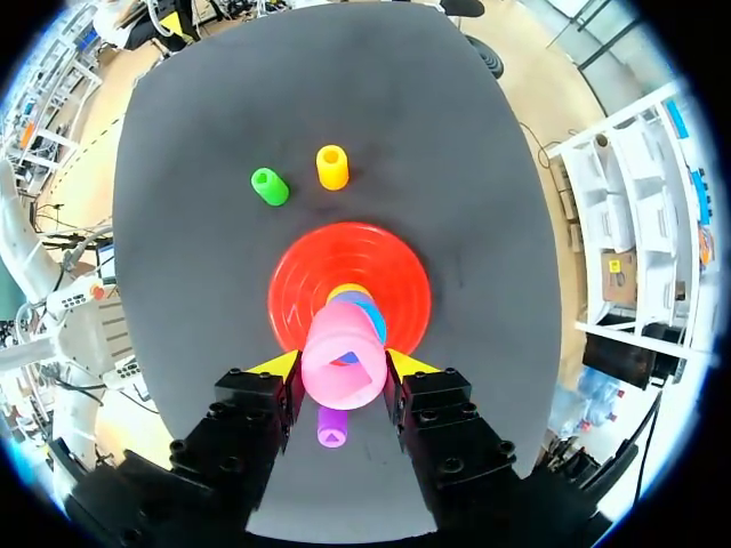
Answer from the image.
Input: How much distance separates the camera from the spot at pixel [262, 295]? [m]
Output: 0.254 m
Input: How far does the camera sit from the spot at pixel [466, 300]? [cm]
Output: 25.5 cm
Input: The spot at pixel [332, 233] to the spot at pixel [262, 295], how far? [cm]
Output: 10.5 cm
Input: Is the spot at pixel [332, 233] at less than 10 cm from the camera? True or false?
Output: false
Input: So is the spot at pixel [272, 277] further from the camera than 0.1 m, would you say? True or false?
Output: true
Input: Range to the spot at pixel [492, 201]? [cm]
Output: 25.4 cm
